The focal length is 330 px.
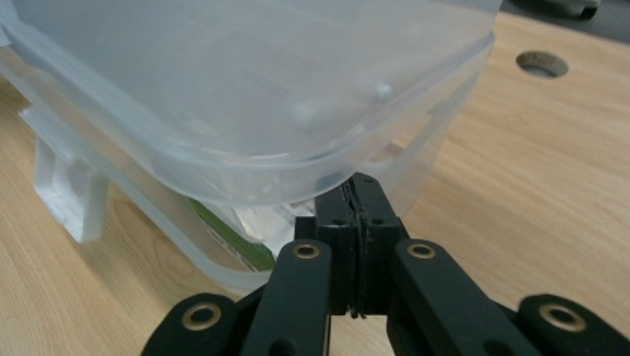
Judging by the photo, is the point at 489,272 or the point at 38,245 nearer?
the point at 489,272

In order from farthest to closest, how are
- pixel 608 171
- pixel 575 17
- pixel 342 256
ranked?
pixel 575 17 > pixel 608 171 > pixel 342 256

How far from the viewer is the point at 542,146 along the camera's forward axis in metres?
0.273

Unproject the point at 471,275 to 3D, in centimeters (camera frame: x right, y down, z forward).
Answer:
(10.1, 6.3, 21.1)

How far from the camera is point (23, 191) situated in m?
0.276

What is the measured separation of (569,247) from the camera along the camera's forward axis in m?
0.218

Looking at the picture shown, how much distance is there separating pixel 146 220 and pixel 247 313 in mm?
222

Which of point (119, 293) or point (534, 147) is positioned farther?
point (534, 147)

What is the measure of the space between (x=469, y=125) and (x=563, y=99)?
0.100 metres

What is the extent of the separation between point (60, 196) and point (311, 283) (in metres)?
0.205

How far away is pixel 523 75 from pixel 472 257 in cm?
22.5

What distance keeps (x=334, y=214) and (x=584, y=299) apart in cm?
20.3

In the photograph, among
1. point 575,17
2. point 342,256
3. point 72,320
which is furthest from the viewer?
point 575,17

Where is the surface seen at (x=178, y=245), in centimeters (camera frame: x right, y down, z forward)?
(-9.5, 4.7, 22.7)

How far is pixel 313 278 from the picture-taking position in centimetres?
6.4

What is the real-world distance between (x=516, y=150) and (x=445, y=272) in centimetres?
25.5

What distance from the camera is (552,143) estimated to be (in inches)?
10.82

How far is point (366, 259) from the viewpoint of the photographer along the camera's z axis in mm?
80

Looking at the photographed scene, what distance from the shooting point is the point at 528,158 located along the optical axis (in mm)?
267

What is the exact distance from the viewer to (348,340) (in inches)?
7.55

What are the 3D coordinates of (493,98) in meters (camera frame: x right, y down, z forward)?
(0.173, -0.077, 0.314)

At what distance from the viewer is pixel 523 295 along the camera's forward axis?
20.1 centimetres

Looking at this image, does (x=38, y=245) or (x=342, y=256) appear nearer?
(x=342, y=256)
